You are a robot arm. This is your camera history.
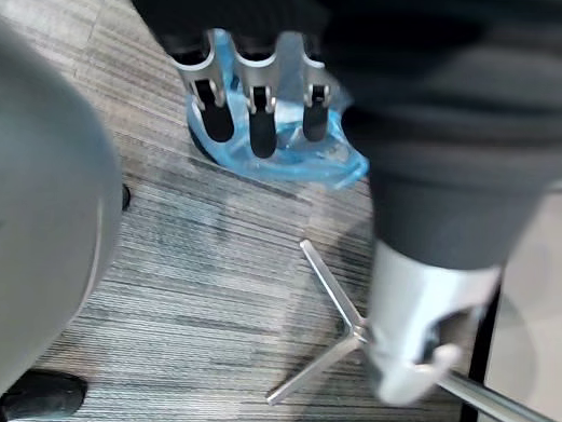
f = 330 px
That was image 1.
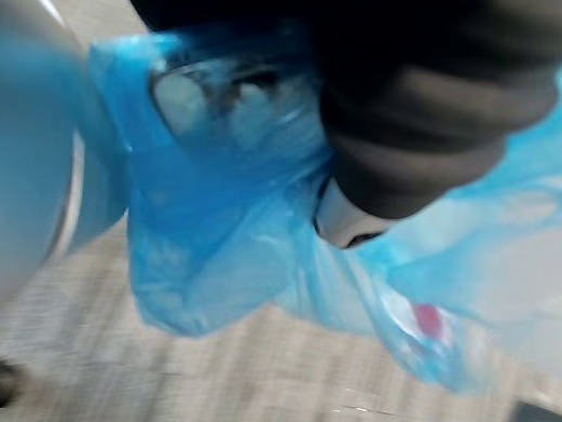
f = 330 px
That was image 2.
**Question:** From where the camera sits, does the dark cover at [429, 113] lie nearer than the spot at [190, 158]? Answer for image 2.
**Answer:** yes

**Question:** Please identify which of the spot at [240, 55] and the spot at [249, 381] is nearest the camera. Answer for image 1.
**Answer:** the spot at [240, 55]

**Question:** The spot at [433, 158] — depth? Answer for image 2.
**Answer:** 60 mm

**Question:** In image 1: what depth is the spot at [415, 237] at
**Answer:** 62 mm

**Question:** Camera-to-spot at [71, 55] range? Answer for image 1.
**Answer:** 501 mm

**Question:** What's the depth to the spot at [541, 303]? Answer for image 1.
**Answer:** 778 mm

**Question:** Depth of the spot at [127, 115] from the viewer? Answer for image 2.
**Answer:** 100 mm

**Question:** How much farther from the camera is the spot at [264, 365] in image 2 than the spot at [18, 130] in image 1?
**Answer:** 550 mm

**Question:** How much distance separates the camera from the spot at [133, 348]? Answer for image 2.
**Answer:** 554 mm

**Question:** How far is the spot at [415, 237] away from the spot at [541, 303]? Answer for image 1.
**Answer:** 970 mm

